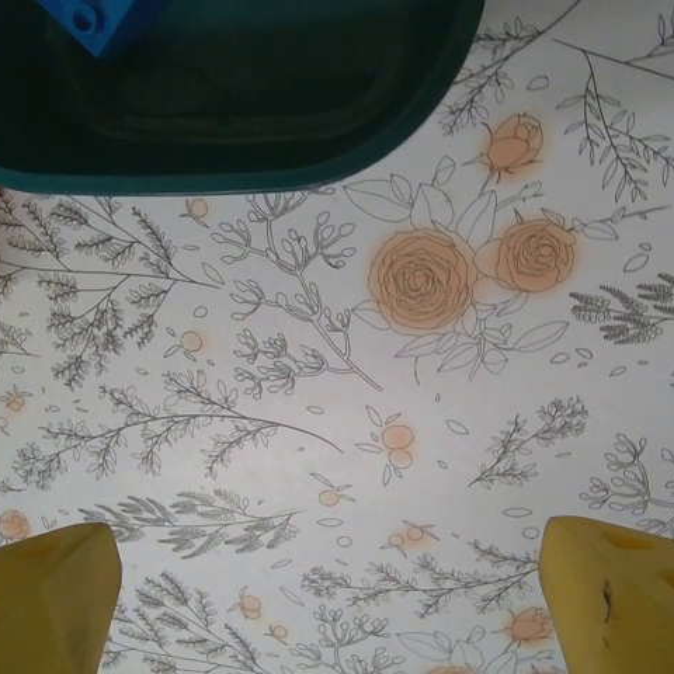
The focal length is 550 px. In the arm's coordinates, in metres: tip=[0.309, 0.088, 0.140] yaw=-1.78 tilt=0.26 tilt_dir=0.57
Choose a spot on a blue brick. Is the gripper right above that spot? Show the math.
Blue brick: pixel (96, 21)
Spot straight below the gripper: (385, 346)
Error right in the image ~ -0.092 m
Error up in the image ~ 0.113 m
Image right, in the arm's axes = (cos(yaw), sin(yaw)) = (cos(-1.78), sin(-1.78)) = (-0.208, -0.978)
Image up, in the arm's axes = (-sin(yaw), cos(yaw)) = (0.978, -0.208)
Move = error right * image right + error up * image up = -0.092 * (-0.208, -0.978) + 0.113 * (0.978, -0.208) = (0.130, 0.066) m
Goal = tip + move = (0.309, 0.088) + (0.130, 0.066) = (0.439, 0.154) m
Length of the move = sqrt(0.130**2 + 0.066**2) = 0.146 m
Lined up (within 0.02 m)? 0.146 >= 0.02, so no
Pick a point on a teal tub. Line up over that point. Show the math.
Teal tub: pixel (193, 153)
Spot straight below the gripper: (385, 346)
Error right in the image ~ -0.066 m
Error up in the image ~ 0.072 m
Image right, in the arm's axes = (cos(yaw), sin(yaw)) = (cos(-1.78), sin(-1.78)) = (-0.208, -0.978)
Image up, in the arm's axes = (-sin(yaw), cos(yaw)) = (0.978, -0.208)
Move = error right * image right + error up * image up = -0.066 * (-0.208, -0.978) + 0.072 * (0.978, -0.208) = (0.084, 0.050) m
Goal = tip + move = (0.309, 0.088) + (0.084, 0.050) = (0.393, 0.138) m
Length of the move = sqrt(0.084**2 + 0.050**2) = 0.098 m
Already lined up (within 0.02 m)? 0.098 >= 0.02, so no
